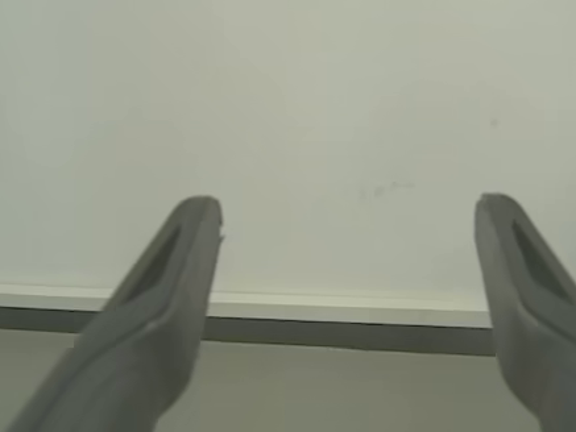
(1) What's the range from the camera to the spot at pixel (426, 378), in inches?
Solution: 25.8 inches.
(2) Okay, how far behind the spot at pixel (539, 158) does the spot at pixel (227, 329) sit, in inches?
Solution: 8.3 inches.
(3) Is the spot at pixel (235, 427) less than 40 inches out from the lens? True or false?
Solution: True.
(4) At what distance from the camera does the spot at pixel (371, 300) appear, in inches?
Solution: 26.0 inches.
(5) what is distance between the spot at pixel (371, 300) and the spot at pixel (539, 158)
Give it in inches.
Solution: 9.1 inches.
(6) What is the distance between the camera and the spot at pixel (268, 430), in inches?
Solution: 25.4 inches.
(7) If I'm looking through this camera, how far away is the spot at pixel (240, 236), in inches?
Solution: 26.1 inches.
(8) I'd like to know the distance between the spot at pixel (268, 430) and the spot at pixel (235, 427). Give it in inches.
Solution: 1.4 inches.
